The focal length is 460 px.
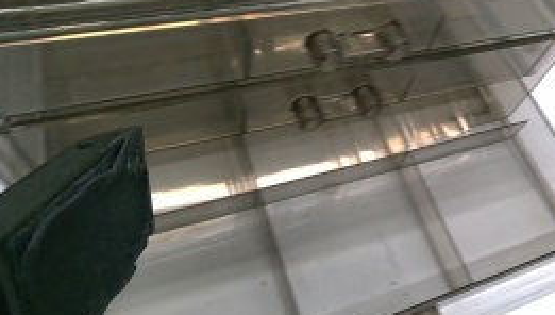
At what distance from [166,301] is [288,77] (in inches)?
3.85

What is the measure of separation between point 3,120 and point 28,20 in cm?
3.5

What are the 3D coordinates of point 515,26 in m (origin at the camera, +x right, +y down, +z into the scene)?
(0.096, -0.053, 0.172)

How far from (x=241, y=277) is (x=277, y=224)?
0.089ft

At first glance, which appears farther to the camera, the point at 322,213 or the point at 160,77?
the point at 322,213

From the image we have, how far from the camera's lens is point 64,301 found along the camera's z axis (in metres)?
0.070

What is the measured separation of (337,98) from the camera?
0.177 meters

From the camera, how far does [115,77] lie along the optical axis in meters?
0.140

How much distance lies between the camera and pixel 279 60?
0.152m

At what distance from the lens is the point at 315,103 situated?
17.3cm

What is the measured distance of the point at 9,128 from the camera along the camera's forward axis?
146mm

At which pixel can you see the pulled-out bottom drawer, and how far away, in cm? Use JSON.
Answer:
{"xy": [341, 279], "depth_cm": 19.4}

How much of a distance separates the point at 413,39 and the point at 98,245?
127 mm

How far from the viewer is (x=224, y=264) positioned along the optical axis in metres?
0.194

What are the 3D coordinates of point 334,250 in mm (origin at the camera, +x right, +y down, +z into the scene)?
(26, 40, 201)

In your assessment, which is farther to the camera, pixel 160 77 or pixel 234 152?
pixel 234 152

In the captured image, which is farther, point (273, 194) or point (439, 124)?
point (439, 124)

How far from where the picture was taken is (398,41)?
0.483 feet
